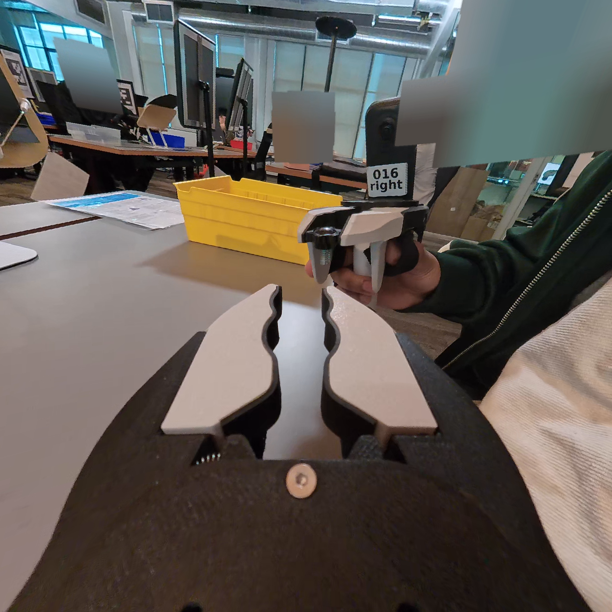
What is the depth value of the spot at pixel (580, 570)? [mm] Answer in a sentence.

The camera is separated from the spot at pixel (580, 570) by 147 millimetres.

Is the distance from the camera to the spot at pixel (46, 186) greater than the distance to the spot at pixel (240, 92)? Write 1 for yes and 0 for no.

1

Compute the norm of the vector from the spot at pixel (46, 186) to the spot at pixel (182, 320). [mm] Answer in a sentence.

As the crow flies, the spot at pixel (46, 186) to the spot at pixel (182, 320) is 2808 millimetres.

Estimate the distance from the camera to the spot at pixel (182, 320). [mm] Answer in a sentence.

The camera sees the spot at pixel (182, 320) at a depth of 294 millimetres.

Can you tell if the spot at pixel (84, 436) is more than 99 millimetres away from the camera? Write 1 for yes and 0 for no.

1

